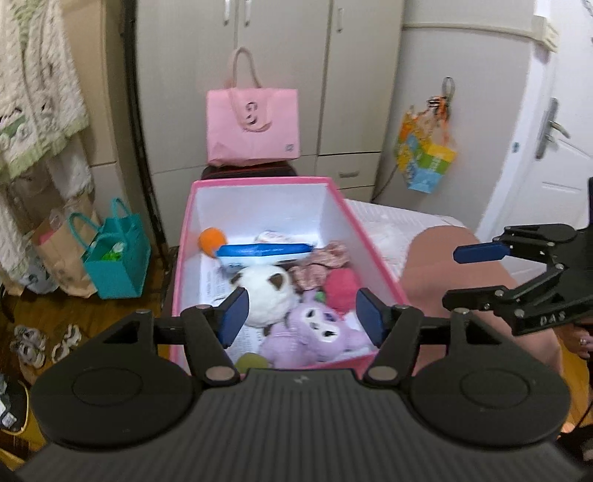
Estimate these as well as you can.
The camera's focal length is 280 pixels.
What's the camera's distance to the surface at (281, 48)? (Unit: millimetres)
848 mm

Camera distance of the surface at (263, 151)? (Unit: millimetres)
911 mm

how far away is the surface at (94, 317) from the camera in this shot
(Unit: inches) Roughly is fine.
38 in

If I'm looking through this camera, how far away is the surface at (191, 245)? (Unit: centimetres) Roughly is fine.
32 cm

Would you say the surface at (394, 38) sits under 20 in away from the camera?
Nope

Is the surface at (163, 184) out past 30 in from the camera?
Yep

